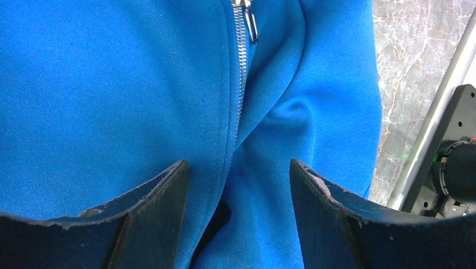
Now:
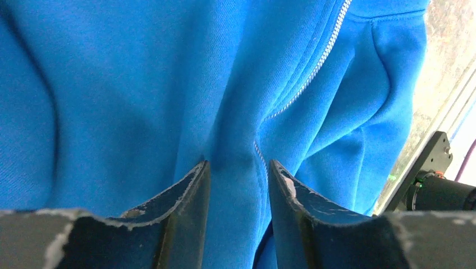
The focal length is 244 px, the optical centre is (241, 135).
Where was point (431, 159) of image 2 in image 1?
[459, 124]
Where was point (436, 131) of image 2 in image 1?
[458, 87]
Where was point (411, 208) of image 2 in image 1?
[442, 193]
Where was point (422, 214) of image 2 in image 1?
on the gripper
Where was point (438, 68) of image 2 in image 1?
[424, 12]
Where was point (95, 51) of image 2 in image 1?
out of view
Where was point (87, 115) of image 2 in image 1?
out of view
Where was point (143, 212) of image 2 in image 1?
on the gripper
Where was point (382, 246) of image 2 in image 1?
on the gripper
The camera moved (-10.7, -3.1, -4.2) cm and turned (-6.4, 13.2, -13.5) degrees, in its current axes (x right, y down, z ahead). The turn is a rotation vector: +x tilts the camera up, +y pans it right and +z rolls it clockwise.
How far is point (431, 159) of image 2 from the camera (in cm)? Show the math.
Match in image 1: (459, 124)
Lens distortion: small
Corrected for the turn = (459, 124) rotated by (6.4, -13.2, 13.5) degrees = (374, 138)
Parallax in x = 374 − 431 = -57 px
Pixels from centre = 374 − 241 = 133 px
Depth = (focal length × move right − pixels from centre × move ahead) / parallax = (244 × (-10.7) − 133 × (-4.2)) / (-57) = (-2610.8 − (-558.6)) / (-57) = -2052.2 / (-57) = 36.0 cm
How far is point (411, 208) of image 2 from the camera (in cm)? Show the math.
Match in image 1: (442, 193)
Lens distortion: small
Corrected for the turn = (442, 193) rotated by (6.4, -13.2, 13.5) degrees = (346, 191)
Parallax in x = 346 − 411 = -65 px
Pixels from centre = 346 − 241 = 105 px
Depth = (focal length × move right − pixels from centre × move ahead) / parallax = (244 × (-10.7) − 105 × (-4.2)) / (-65) = (-2610.8 − (-441)) / (-65) = -2169.8 / (-65) = 33.4 cm
